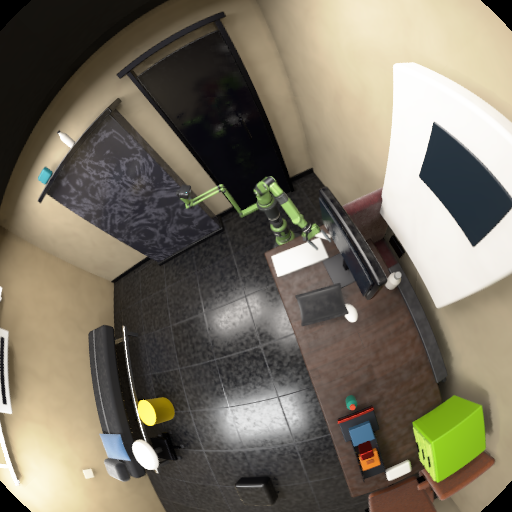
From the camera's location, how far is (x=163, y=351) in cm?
246.1

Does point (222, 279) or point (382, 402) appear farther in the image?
point (222, 279)

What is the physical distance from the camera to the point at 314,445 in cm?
140.4

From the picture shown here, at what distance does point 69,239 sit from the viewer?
219.8 cm

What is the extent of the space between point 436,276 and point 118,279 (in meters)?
4.502

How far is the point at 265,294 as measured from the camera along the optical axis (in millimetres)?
2288

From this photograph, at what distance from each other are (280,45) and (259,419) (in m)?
3.662

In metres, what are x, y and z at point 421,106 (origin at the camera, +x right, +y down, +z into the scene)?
(0.519, -0.469, 0.368)

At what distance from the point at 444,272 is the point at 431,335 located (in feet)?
1.985

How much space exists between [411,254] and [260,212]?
2.120 m

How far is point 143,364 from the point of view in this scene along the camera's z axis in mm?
2492

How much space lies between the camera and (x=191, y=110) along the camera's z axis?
143.7 centimetres

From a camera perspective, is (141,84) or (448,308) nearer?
(448,308)

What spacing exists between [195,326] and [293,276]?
1.614 metres

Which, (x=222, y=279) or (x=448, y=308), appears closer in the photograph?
(x=448, y=308)

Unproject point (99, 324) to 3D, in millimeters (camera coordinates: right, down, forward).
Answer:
(-2740, 1199, 2723)

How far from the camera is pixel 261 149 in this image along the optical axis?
2028 millimetres

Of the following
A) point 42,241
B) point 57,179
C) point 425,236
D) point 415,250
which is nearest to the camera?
point 425,236

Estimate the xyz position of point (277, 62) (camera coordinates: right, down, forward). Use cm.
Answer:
(20.5, -184.5, 133.2)

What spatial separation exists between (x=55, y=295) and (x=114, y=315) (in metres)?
1.257

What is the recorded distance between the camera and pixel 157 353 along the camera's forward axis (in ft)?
8.143

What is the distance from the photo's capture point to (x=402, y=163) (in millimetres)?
645

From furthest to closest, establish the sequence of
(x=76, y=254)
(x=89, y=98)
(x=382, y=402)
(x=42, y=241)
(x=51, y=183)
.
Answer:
(x=76, y=254), (x=42, y=241), (x=51, y=183), (x=89, y=98), (x=382, y=402)
